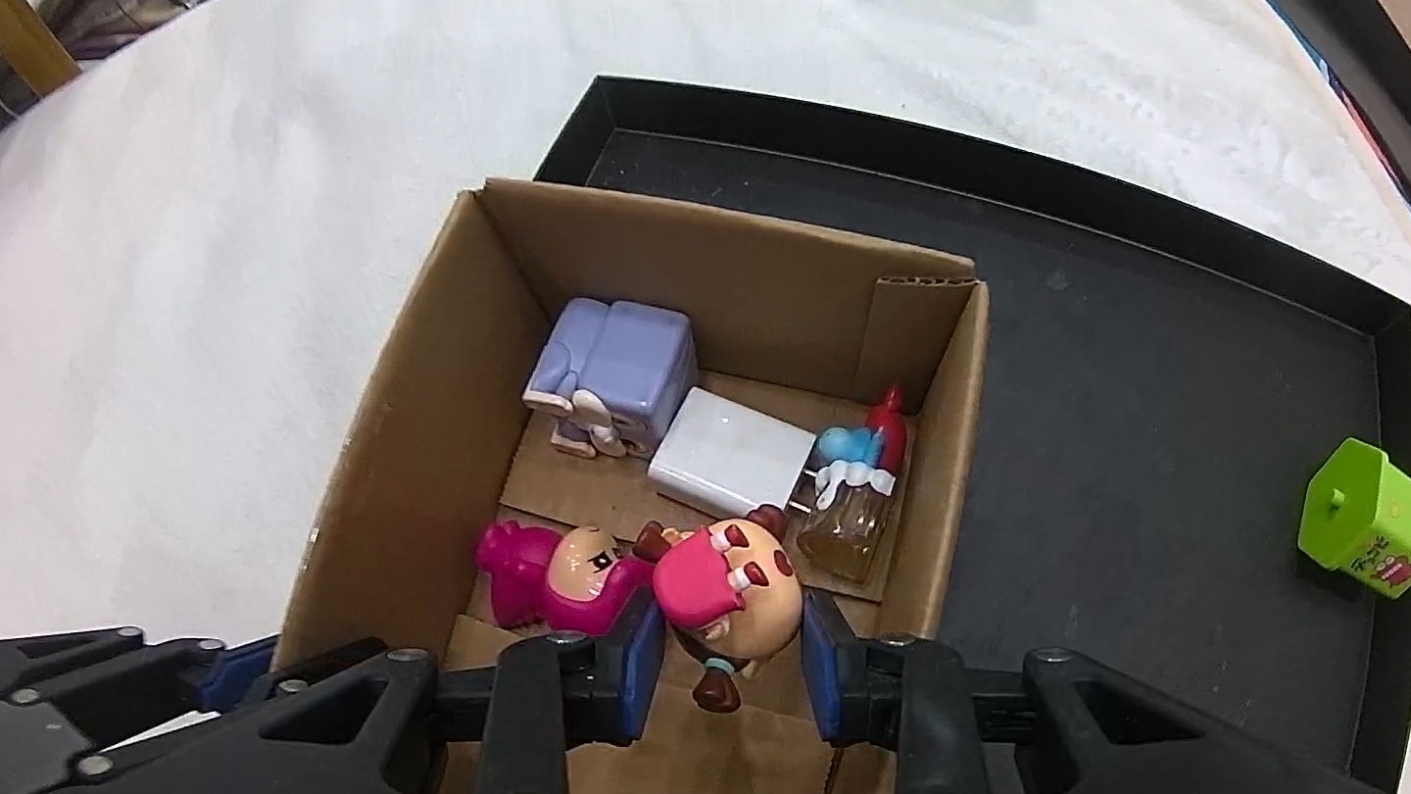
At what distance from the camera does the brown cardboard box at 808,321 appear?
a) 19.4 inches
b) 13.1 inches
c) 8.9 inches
c) 8.9 inches

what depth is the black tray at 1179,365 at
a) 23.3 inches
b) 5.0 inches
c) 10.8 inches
c) 10.8 inches

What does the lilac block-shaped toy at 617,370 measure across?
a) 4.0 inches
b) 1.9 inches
b) 1.9 inches

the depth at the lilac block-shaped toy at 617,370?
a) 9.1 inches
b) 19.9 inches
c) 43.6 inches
a) 9.1 inches

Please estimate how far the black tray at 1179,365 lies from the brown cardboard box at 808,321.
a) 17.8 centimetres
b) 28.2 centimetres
a) 17.8 centimetres

